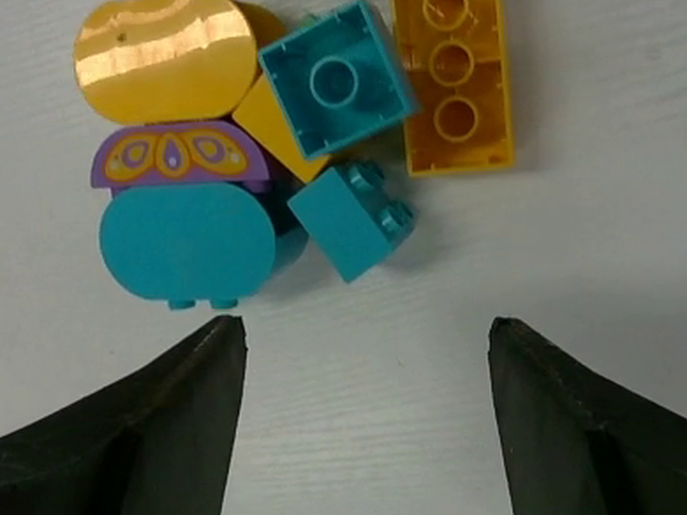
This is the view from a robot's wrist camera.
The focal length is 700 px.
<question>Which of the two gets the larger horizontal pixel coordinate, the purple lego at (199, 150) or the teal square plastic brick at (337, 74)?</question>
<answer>The teal square plastic brick</answer>
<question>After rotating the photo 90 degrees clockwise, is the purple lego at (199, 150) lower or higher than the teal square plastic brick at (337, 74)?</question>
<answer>Higher</answer>
